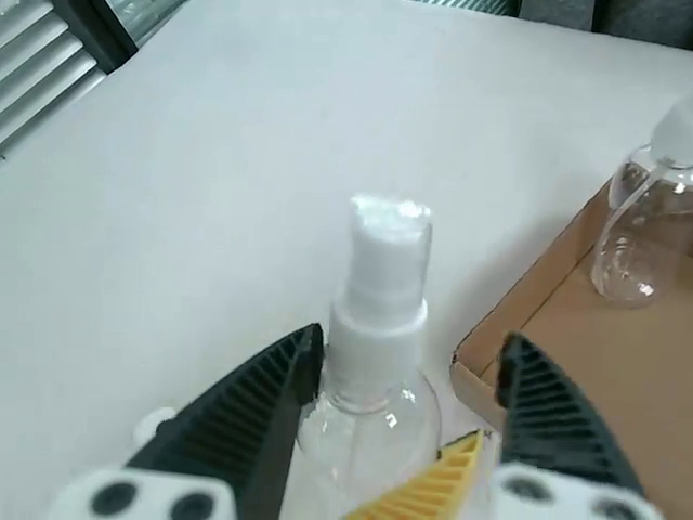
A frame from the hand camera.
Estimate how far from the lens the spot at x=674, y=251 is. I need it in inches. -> 9.7
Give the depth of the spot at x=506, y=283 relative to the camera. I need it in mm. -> 298
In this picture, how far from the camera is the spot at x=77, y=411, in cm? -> 33.0
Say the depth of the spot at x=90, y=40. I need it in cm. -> 54.4
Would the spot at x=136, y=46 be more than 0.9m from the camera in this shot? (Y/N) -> N.
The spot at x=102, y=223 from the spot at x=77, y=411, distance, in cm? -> 16.7
